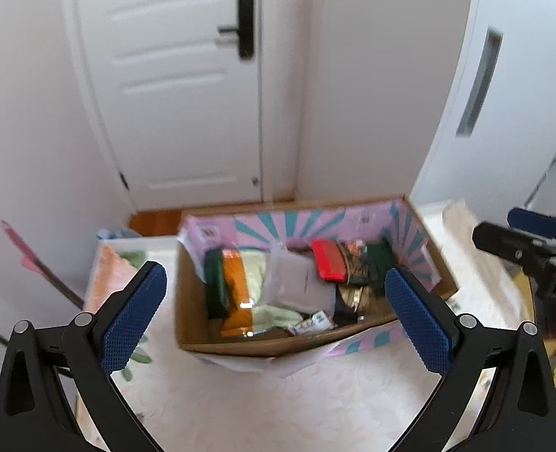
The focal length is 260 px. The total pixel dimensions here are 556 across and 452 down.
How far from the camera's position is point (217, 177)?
4.339 feet

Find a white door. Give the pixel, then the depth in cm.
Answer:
(175, 71), 85.2 cm

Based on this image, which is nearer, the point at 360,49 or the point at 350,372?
the point at 350,372

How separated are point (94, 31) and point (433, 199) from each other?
1.27 metres

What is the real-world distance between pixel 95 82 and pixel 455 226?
4.338 feet

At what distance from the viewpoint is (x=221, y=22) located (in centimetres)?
73.5

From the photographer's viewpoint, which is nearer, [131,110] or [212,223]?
[212,223]

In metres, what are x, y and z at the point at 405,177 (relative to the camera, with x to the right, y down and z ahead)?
(0.243, -0.085, 0.448)

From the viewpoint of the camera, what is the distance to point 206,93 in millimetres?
958

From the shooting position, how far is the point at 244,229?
347mm

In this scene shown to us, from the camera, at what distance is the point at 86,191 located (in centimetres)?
92.7

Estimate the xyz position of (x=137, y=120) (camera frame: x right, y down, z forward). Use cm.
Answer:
(-63.4, -45.5, 97.9)

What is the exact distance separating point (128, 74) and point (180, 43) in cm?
26.1

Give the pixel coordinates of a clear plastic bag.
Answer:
[298, 283]

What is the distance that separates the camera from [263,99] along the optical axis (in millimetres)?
1021

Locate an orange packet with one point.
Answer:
(234, 283)

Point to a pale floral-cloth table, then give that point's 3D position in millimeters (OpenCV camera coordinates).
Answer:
(277, 411), at (-1, 228, 260)

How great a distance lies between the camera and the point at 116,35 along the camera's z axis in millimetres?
665

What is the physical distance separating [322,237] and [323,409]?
24.6 cm

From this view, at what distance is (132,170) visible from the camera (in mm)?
1179

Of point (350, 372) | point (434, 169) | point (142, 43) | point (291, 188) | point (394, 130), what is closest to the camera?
point (350, 372)
